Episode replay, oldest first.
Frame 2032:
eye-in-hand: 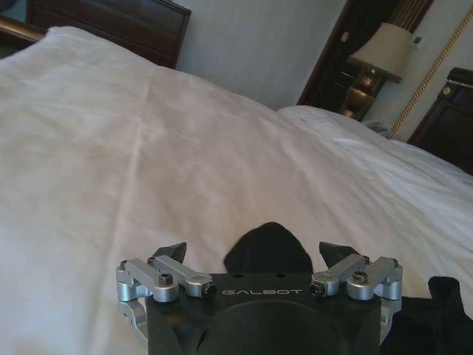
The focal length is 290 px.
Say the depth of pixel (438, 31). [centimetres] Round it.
207 centimetres
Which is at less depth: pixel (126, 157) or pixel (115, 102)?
pixel (126, 157)
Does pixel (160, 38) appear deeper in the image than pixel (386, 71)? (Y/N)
Y
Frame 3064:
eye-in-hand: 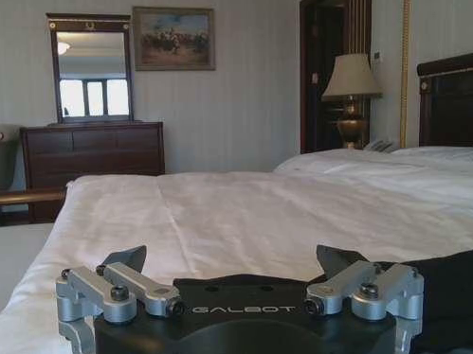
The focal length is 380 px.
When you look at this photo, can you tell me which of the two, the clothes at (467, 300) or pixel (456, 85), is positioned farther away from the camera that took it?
pixel (456, 85)
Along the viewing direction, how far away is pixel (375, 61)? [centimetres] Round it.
292 centimetres
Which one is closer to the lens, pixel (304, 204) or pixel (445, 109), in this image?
pixel (304, 204)
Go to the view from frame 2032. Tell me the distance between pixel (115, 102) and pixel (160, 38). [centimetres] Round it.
221 centimetres
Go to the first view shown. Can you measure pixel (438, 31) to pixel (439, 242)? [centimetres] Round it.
210 centimetres
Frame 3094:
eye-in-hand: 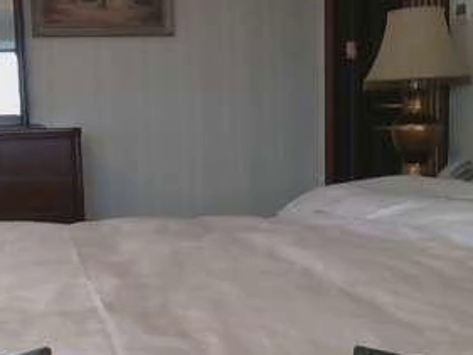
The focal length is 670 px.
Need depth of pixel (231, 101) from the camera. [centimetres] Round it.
401 centimetres
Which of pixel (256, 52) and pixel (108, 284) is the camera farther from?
pixel (256, 52)
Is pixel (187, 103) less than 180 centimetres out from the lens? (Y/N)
N
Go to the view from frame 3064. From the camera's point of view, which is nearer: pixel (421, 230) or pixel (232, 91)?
pixel (421, 230)
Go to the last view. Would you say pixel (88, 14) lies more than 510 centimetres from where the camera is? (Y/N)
N
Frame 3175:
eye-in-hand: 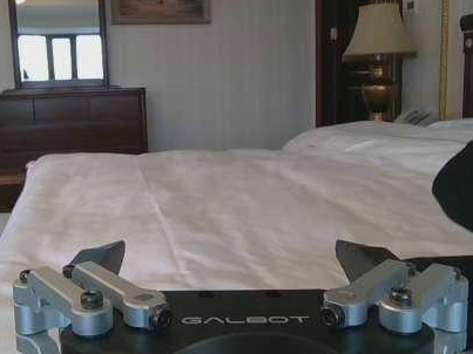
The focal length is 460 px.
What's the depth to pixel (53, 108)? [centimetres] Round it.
304 centimetres
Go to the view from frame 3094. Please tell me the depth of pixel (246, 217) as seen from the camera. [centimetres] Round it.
186 centimetres
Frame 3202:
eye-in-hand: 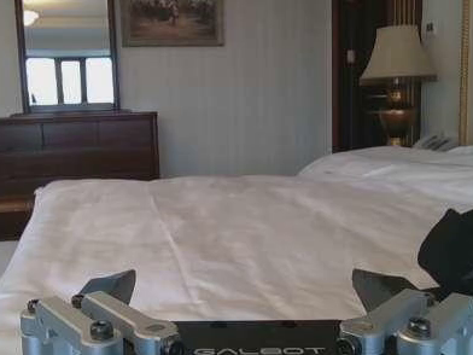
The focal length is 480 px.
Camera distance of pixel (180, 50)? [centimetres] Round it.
373 centimetres
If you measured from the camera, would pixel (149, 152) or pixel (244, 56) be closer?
pixel (149, 152)
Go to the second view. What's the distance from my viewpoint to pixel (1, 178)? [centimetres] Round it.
291 centimetres
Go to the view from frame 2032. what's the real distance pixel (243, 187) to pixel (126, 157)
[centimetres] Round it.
19 centimetres
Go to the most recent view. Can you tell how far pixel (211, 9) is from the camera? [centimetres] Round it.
375 centimetres
